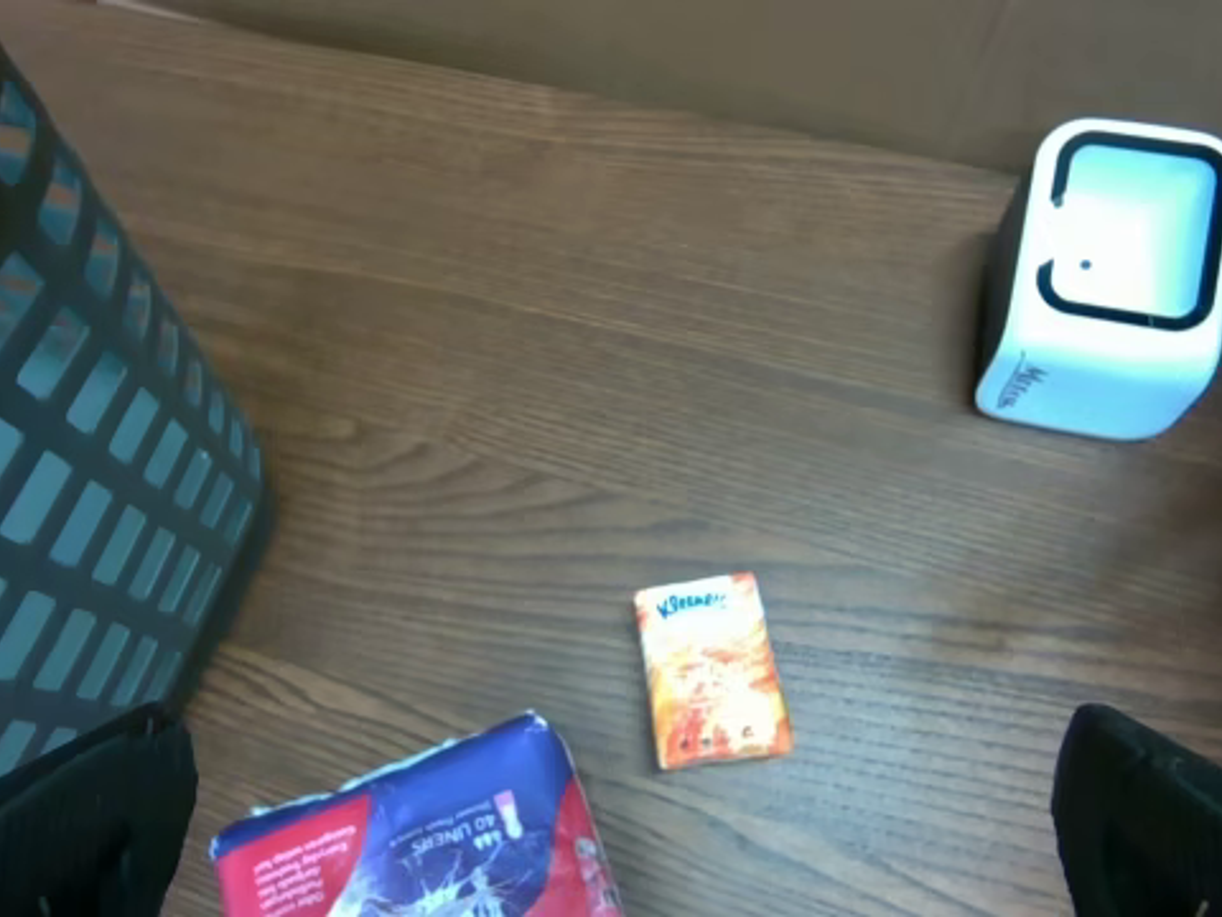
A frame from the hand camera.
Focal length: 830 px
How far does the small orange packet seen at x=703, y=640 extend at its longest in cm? The overall length of the small orange packet seen at x=703, y=640 works out to 7.2 centimeters.
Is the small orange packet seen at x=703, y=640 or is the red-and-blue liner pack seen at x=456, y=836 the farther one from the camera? Of the small orange packet seen at x=703, y=640 and the red-and-blue liner pack seen at x=456, y=836, the more distant from the viewpoint is the small orange packet.
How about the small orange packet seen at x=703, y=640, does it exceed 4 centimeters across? Yes
